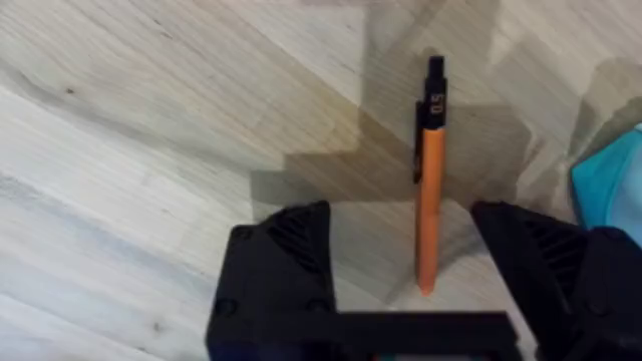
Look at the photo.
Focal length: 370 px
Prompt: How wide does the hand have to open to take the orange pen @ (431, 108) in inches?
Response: 0.5

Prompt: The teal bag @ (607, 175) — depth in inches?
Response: 7.0

